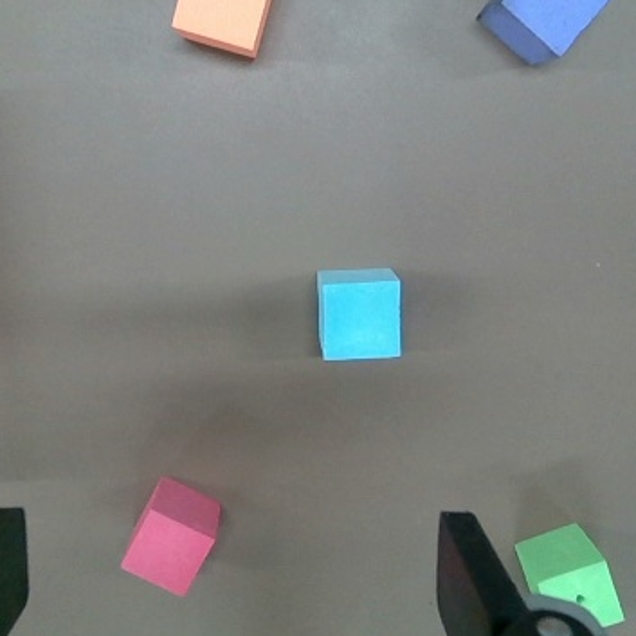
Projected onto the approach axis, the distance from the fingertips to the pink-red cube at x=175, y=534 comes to 38.0 cm.
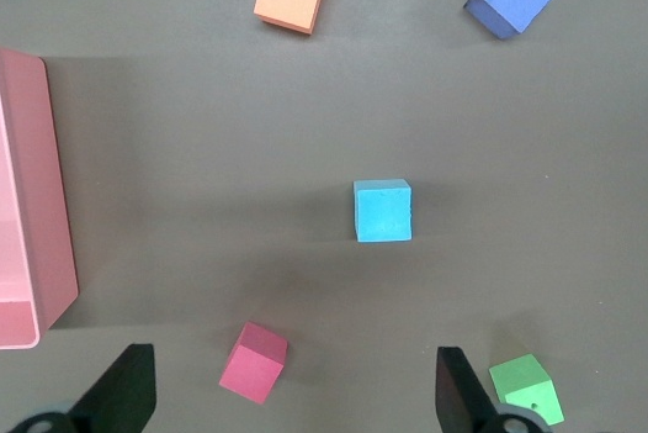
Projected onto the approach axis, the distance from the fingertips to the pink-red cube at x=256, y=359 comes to 37.8 cm.
